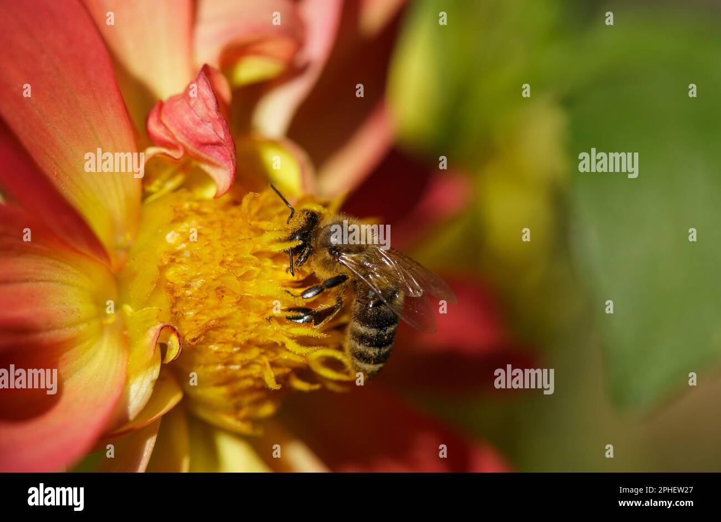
Prompt: Pixel (456, 237) and the honey bee at (368, 283): which is further from the camera?
Response: Pixel (456, 237)

Prompt: How far does pixel (82, 285) sit from the honey bee at (368, 283)? No need to be exact.
Response: 2 cm

Prompt: how far away is pixel (218, 229) from the camera in this shot
No need to be exact.
Response: 8 cm

Prompt: Estimate how far from the lens pixel (6, 231) is. No need to be exact.
Response: 7 cm

Prompt: How far are pixel (456, 237) and pixel (6, 231) from each other? No need to be exact.
Response: 5 cm

Prompt: Depth estimate for pixel (82, 285), please. No need to be exact.
Response: 8 cm

